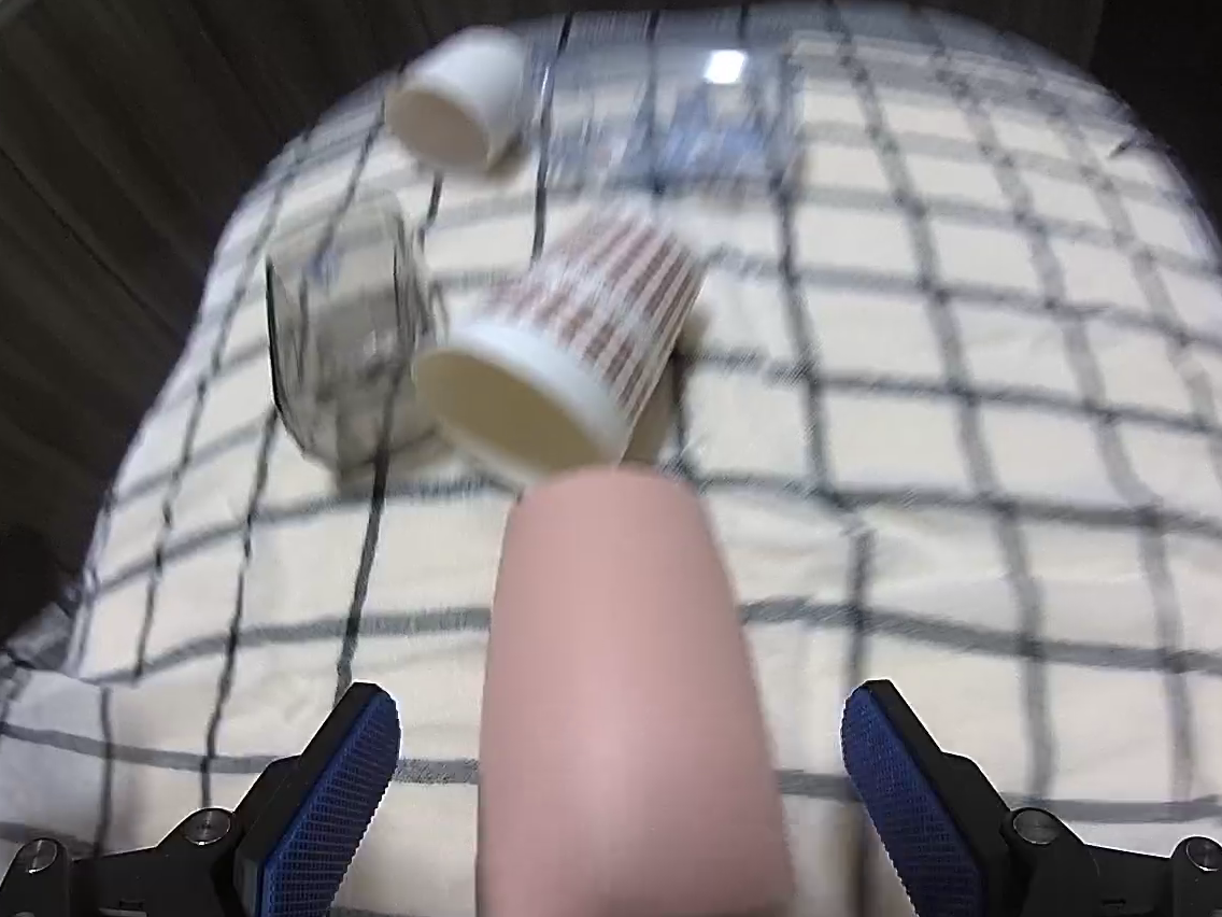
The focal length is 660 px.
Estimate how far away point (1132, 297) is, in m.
0.22
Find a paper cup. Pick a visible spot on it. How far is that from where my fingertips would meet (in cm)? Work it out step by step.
Where the fingertips would meet: pixel (625, 694), depth ≈ 12.9 cm
Paper cup: pixel (541, 383), depth ≈ 17.1 cm
Ahead = object depth - fingertip depth = 17.1 - 12.9 = 4.2 cm
Right of the fingertips ≈ -2.2 cm
Down from the fingertips ≈ -7.0 cm
Straight-line distance = √(ahead² + right² + down²) = √(4.2² + (-2.2)² + (-7.0)²) = 8.5 cm
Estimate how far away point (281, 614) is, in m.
0.23
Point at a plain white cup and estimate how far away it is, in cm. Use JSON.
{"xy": [457, 107], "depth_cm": 26.9}
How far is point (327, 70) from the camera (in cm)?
84.7
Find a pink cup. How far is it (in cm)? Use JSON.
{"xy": [630, 801], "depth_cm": 12.0}
